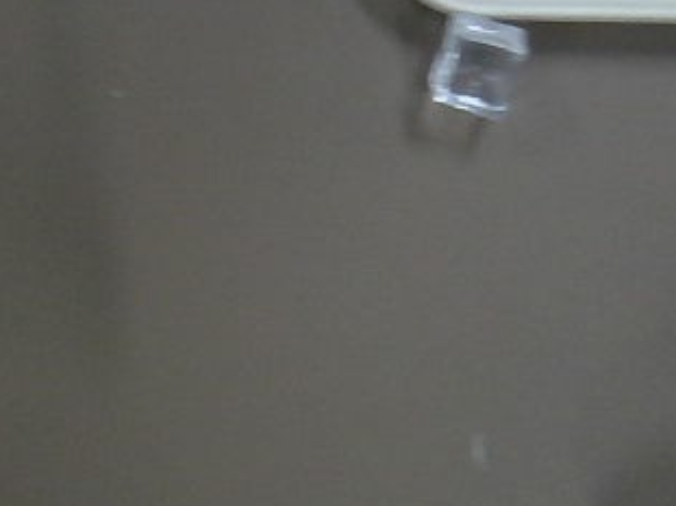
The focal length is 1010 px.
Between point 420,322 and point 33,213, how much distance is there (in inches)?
4.80

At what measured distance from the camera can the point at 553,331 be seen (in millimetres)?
320

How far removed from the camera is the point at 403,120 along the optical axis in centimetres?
31.8

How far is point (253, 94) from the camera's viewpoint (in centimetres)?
31.2

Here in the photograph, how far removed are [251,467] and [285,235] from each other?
72 millimetres

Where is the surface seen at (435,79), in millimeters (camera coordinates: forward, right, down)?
(313, 29, -53)

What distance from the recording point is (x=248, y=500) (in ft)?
0.99

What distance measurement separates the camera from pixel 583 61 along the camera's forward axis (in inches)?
12.93

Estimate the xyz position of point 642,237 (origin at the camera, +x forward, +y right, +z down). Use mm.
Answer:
(327, 96, -5)

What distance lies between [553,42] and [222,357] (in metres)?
0.14

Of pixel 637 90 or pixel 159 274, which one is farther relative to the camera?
pixel 637 90

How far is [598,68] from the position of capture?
0.33 meters

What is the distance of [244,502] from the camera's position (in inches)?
11.84

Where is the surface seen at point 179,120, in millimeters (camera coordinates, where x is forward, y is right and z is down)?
(308, -48, -40)

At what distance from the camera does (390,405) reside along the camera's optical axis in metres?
0.31

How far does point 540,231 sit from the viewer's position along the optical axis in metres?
0.32

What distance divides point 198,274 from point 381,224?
2.29 inches

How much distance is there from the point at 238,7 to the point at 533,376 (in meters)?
0.15

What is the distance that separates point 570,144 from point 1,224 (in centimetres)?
17.7

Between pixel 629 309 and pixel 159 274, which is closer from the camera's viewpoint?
pixel 159 274

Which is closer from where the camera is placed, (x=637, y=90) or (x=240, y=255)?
(x=240, y=255)
